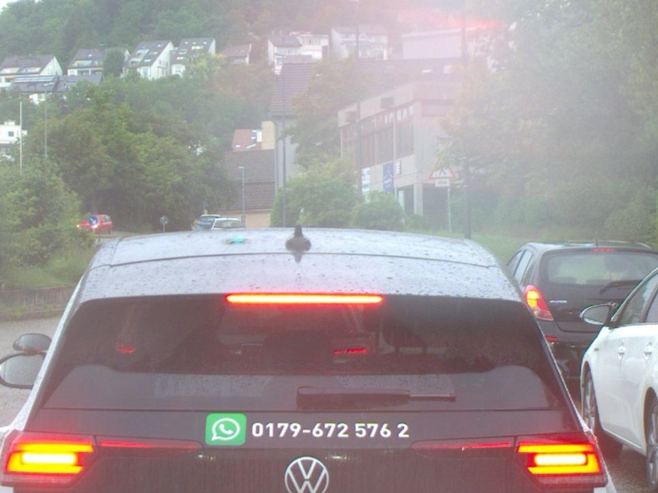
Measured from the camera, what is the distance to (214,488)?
582 centimetres

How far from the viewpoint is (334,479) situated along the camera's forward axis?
5755 mm

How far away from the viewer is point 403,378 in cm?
581

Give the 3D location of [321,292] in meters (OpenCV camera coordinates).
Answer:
(-0.02, 0.11, 5.77)

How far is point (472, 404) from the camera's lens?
578 cm

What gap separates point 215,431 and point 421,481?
1.72 ft

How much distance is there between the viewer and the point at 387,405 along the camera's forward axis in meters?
5.79

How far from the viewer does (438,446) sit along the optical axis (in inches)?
226

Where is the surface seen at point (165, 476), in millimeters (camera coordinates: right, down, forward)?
(-405, 568, 5792)

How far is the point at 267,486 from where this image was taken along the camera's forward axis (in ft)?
18.9

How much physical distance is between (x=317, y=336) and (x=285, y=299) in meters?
0.12

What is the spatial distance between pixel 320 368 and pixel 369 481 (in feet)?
1.00

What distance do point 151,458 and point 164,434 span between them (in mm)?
70

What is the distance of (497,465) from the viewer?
19.4ft

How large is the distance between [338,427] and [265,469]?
8.3 inches

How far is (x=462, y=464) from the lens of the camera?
5.89 m

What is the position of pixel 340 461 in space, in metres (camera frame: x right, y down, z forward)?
(0.03, 0.53, 5.81)

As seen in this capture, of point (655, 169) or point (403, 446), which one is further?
point (655, 169)

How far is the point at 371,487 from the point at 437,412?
0.25 meters

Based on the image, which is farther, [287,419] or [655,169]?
[655,169]
